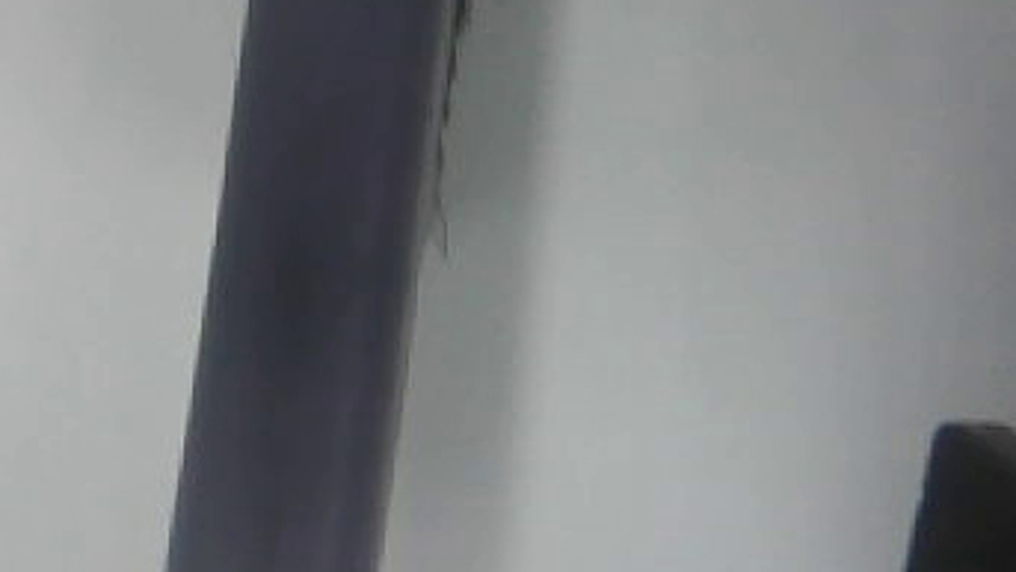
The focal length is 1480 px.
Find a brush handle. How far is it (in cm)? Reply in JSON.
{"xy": [327, 256], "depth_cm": 20.4}
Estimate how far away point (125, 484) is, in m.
0.319
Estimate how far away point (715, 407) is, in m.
0.323
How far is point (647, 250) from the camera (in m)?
0.323
